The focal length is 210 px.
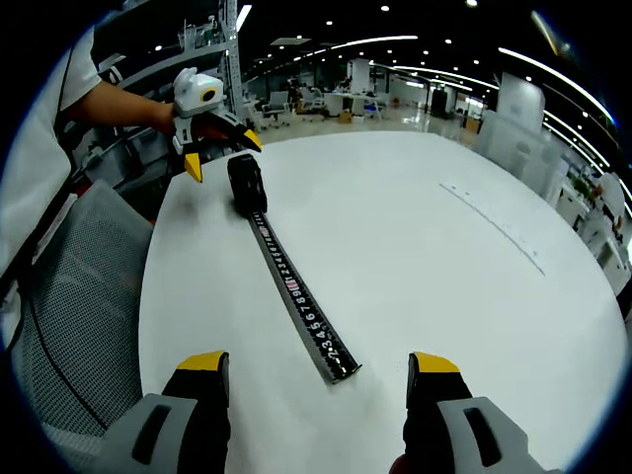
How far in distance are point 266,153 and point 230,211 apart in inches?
11.99

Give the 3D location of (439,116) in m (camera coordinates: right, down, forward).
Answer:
(3.378, -3.763, 4.219)

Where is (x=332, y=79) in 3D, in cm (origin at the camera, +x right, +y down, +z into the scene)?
(37.2, -477.6, 438.6)

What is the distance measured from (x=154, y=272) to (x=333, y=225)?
0.280 m

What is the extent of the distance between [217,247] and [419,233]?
0.283 m

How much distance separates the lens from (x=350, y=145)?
0.563 metres

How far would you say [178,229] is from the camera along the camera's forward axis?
0.314m

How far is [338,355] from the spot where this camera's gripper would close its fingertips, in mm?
41

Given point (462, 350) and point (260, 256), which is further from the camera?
point (260, 256)

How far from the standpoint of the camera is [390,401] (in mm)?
128

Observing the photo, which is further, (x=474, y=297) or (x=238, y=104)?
(x=238, y=104)

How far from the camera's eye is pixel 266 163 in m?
0.490

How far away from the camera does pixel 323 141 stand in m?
0.608

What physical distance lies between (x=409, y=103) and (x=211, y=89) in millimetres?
6213

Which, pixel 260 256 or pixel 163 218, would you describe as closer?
pixel 260 256

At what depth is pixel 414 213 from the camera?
0.302 m

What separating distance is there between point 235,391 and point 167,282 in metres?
0.181

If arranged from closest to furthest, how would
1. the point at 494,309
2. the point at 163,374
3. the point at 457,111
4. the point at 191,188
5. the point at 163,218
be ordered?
the point at 163,374, the point at 494,309, the point at 163,218, the point at 191,188, the point at 457,111

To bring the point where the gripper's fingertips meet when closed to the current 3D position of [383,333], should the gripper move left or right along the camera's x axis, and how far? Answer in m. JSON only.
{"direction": "right", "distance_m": 0.054}

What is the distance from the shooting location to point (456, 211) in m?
0.300

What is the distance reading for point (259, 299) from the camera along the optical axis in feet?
0.688

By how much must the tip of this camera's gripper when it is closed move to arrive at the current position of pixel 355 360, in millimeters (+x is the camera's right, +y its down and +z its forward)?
(27, 30, 30)

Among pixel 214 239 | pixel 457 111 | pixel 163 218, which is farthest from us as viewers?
pixel 457 111

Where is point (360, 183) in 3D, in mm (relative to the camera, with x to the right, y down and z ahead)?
(80, -129, 382)

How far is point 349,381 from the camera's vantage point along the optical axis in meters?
0.143

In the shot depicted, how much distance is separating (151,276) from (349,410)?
30.7 cm

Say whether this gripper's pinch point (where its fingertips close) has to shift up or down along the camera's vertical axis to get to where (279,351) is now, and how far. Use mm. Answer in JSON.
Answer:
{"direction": "down", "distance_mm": 25}
